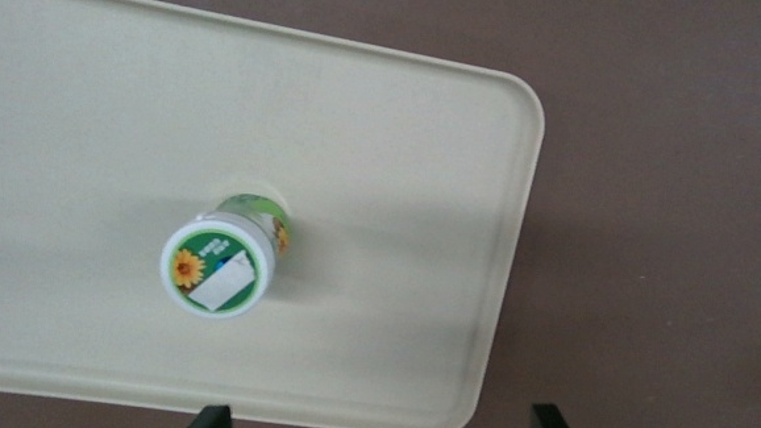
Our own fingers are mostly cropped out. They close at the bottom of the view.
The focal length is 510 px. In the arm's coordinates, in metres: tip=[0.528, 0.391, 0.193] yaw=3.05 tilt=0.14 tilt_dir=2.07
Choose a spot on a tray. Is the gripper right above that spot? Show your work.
Tray: at (385, 220)
Spot straight below the gripper: (379, 242)
Gap right in the picture ≈ 0.005 m
Gap up in the picture ≈ 0.015 m
Picture right, in the arm's axes = (cos(yaw), sin(yaw)) = (cos(3.05), sin(3.05)) = (-0.996, 0.091)
Picture up, in the arm's axes = (-sin(yaw), cos(yaw)) = (-0.091, -0.996)
Move = gap right · picture right + gap up · picture up = 0.005 · (-0.996, 0.091) + 0.015 · (-0.091, -0.996) = (-0.006, -0.014) m
Target = tip + move = (0.528, 0.391) + (-0.006, -0.014) = (0.522, 0.377) m
Distance to move = √((-0.006)² + (-0.014)²) = 0.015 m
Lined up (within 0.02 m)? 0.015 < 0.02, so yes
